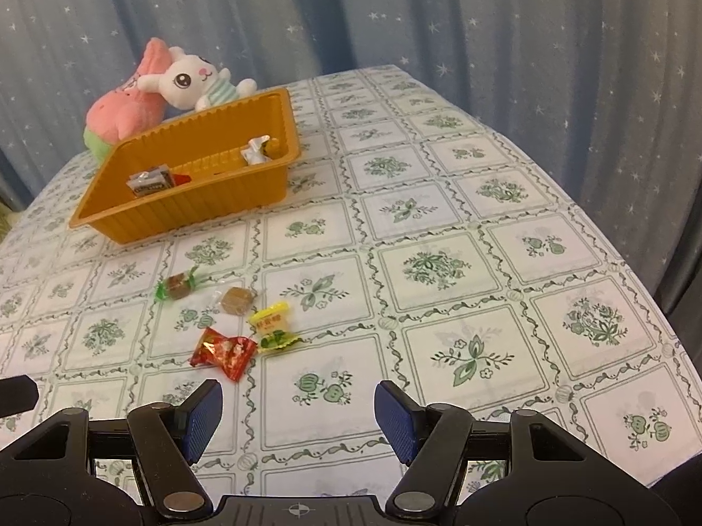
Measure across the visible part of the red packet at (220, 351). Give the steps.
Actual span: about 4.2 cm
Opposite edges: (197, 343), (250, 363)
Span in the image = sqrt((250 - 197)^2 + (363 - 343)^2) = 57 px
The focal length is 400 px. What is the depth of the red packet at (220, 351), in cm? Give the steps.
Distance = focal length * actual span / span in the image = 400 * 4.2 / 57 = 29.5 cm
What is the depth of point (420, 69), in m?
0.770
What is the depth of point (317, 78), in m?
0.746
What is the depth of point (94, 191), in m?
0.438
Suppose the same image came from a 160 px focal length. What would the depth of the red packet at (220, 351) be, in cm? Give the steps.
Distance = focal length * actual span / span in the image = 160 * 4.2 / 57 = 11.8 cm
